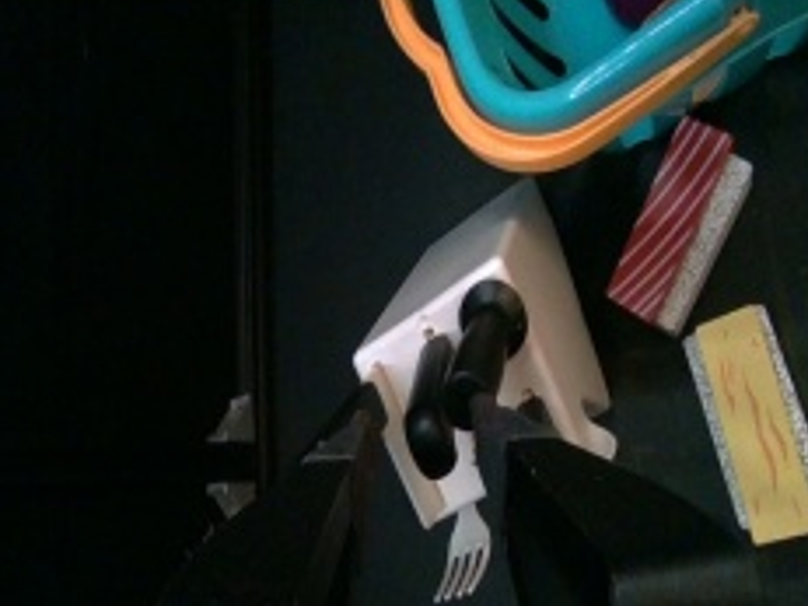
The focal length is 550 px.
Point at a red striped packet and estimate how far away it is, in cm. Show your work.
Pixel: (694, 215)
Edges: (644, 209), (721, 242)
Apparent size = sqrt((721 - 644)^2 + (242 - 209)^2) = 84 px
True size ≈ 3.9 cm
Distance from the camera = focal length * true size / apparent size = 550 * 3.9 / 84 = 25.5 cm
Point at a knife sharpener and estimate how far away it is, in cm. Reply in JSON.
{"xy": [484, 366], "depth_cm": 16.2}
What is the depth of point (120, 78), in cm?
36.6
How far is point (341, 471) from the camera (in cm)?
11.0
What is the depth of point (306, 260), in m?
0.424
